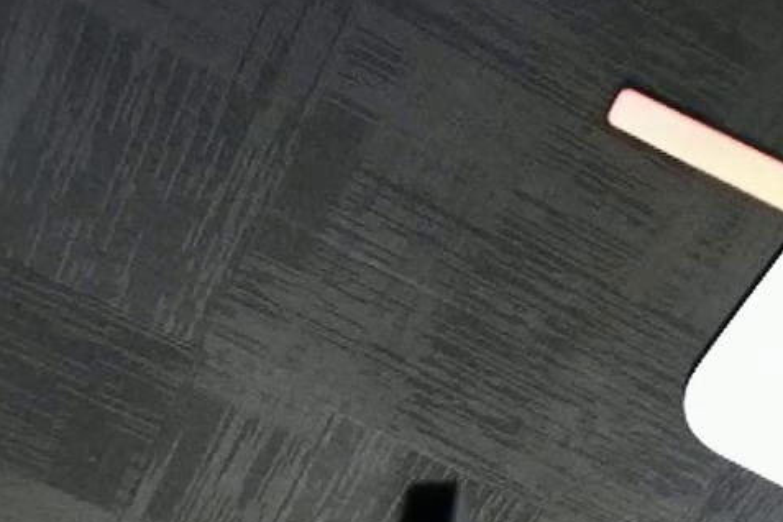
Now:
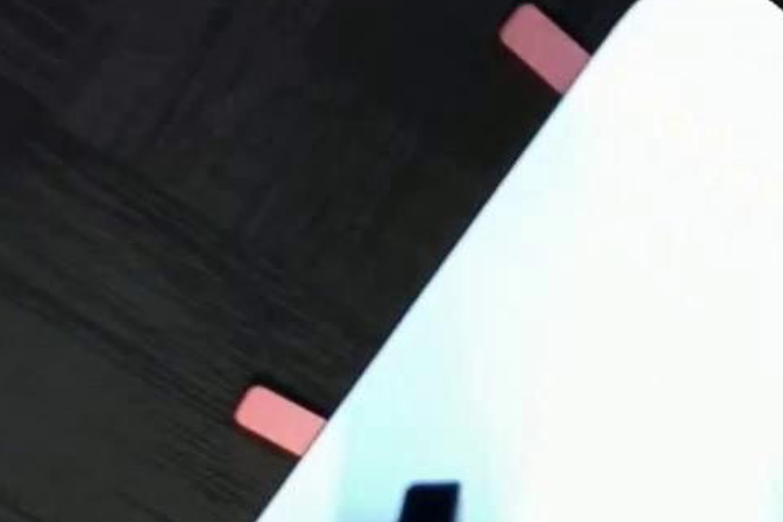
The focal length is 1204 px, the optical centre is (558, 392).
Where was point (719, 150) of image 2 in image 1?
out of view
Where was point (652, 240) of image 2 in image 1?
out of view
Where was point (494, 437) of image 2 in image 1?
out of view
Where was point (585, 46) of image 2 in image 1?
out of view
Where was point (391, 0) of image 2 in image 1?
out of view
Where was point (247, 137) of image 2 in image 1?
out of view
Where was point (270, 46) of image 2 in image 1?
out of view
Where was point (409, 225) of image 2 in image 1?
out of view
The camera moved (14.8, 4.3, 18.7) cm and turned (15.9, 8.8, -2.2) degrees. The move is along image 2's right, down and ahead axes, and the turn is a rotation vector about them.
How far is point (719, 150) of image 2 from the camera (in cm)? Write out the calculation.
Same point in image 1: out of view, so can't triangulate
Depth: about 46.1 cm
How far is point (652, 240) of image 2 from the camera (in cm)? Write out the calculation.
Same point in image 1: out of view, so can't triangulate
Depth: about 46.5 cm
